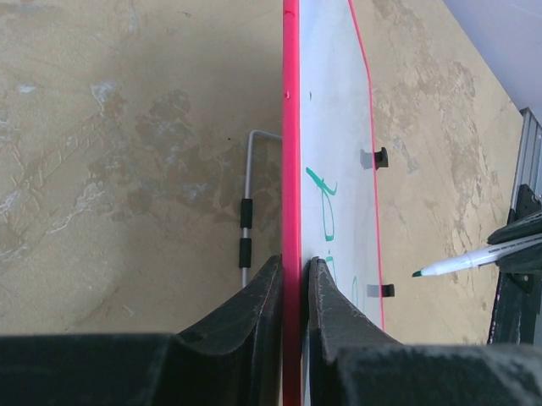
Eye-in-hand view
1. Were the photo reflected across its vertical midline, where would the marker near (479, 257) end up, left or right?
left
2. Would packing the marker near (479, 257) away shrink the tally of items left of the gripper in the camera's view?
no
